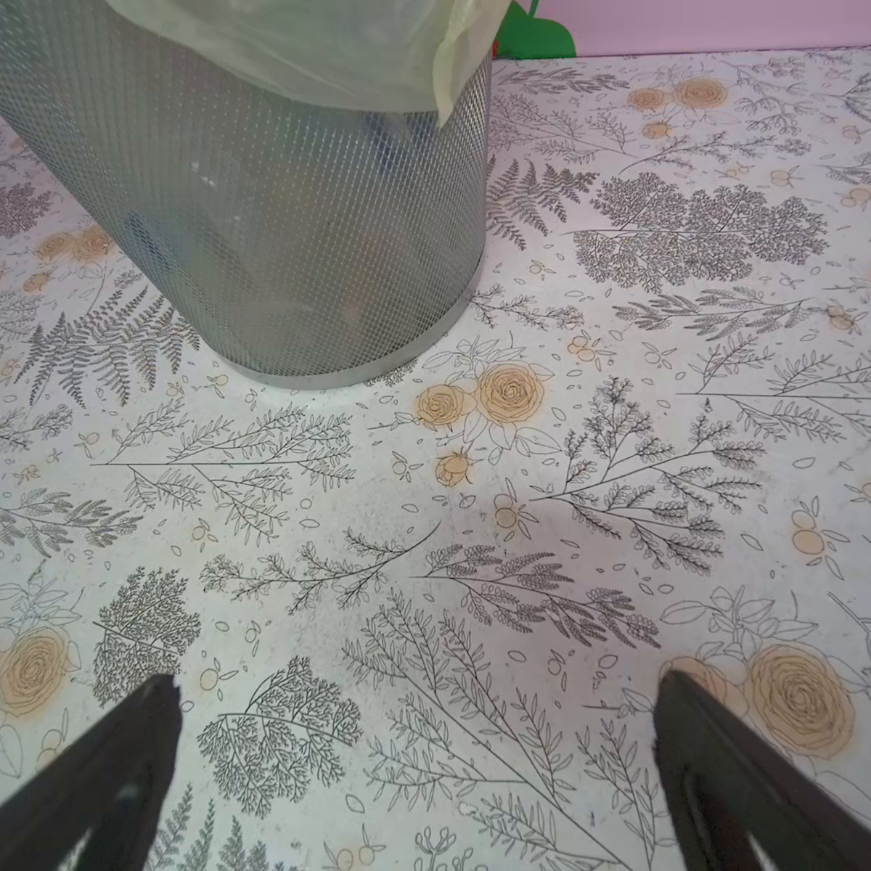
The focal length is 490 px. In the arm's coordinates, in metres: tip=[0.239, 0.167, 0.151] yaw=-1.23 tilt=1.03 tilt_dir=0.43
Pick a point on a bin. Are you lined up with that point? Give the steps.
Bin: at (295, 225)
Spot straight below the gripper: (460, 727)
Offset right in the image ~ -0.048 m
Offset up in the image ~ 0.159 m
Image right, in the arm's axes = (cos(yaw), sin(yaw)) = (cos(-1.23), sin(-1.23)) = (0.334, -0.942)
Image up, in the arm's axes = (-sin(yaw), cos(yaw)) = (0.942, 0.334)
Move = offset right * image right + offset up * image up = -0.048 * (0.334, -0.942) + 0.159 * (0.942, 0.334) = (0.134, 0.098) m
Target = tip + move = (0.239, 0.167) + (0.134, 0.098) = (0.373, 0.265) m
Length of the move = sqrt(0.134**2 + 0.098**2) = 0.166 m
Lined up (within 0.02 m)? 0.166 >= 0.02, so no
